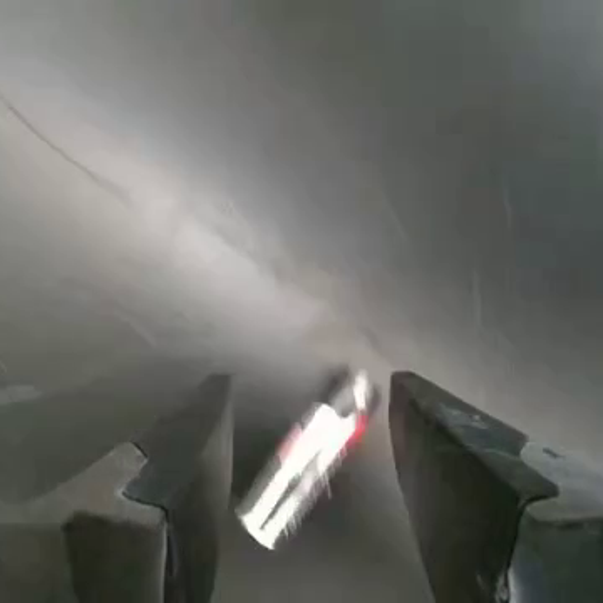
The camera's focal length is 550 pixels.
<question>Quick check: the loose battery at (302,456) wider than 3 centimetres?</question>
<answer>Nope</answer>
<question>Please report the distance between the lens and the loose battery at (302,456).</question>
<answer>Approximately 15 centimetres</answer>
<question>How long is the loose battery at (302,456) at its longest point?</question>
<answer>Approximately 6 centimetres</answer>
